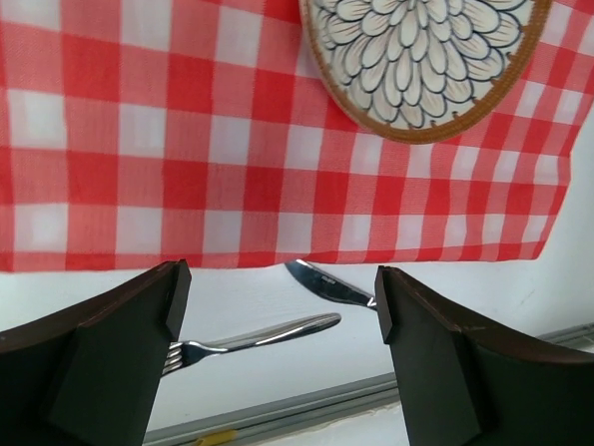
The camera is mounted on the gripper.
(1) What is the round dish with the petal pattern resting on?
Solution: A red and white checkered cloth
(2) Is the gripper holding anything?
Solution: No, the gripper is open and doesn't seem to be holding anything.
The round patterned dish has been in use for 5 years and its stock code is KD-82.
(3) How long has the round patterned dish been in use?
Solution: The round patterned dish has been in use for 5 years.
(4) Tell me how far into the scene point column 490, row 330 sits, measured from the camera. Answer in a sentence.
Solution: Judging by eye, point column 490, row 330 is 0.084m from the camera.
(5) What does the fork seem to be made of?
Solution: The fork seems to be made of shiny metal.
